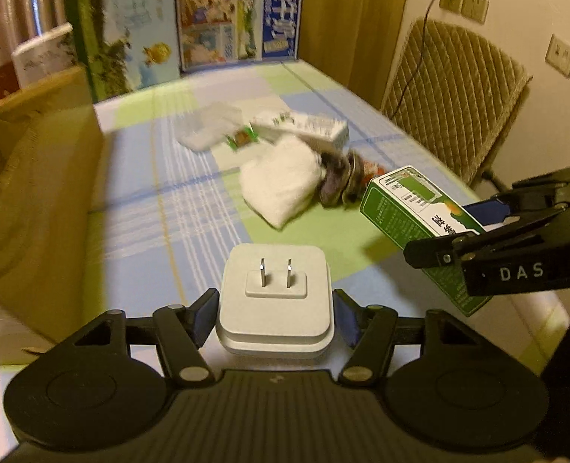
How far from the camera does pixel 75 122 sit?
23.0 cm

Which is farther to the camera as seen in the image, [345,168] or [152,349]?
[345,168]

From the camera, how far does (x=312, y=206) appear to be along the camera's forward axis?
293mm

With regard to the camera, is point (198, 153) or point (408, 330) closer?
point (408, 330)

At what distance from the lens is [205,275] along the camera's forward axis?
9.11 inches

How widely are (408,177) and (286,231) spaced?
127 millimetres

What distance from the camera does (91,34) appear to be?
31.2cm

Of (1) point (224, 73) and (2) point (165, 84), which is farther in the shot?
(1) point (224, 73)

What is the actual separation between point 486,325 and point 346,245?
0.566 ft

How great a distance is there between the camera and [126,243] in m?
0.243

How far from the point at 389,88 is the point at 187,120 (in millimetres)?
772

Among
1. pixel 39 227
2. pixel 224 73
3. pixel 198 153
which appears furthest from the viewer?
pixel 224 73

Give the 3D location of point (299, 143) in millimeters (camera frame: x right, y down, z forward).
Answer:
(15, -89, 273)

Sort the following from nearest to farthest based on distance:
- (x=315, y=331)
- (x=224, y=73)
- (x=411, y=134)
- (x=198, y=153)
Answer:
(x=315, y=331) → (x=198, y=153) → (x=224, y=73) → (x=411, y=134)

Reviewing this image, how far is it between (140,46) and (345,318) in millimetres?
566

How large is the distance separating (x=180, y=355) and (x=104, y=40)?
1.835 feet

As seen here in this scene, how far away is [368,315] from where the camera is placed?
3.83 inches

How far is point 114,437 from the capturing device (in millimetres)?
34

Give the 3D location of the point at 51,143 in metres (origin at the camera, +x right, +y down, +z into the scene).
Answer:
(-0.204, -0.076, 0.169)

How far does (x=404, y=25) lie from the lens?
2.316ft

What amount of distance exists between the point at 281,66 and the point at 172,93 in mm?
269

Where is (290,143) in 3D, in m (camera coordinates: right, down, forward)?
(0.006, -0.091, 0.277)

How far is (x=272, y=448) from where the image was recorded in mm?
39
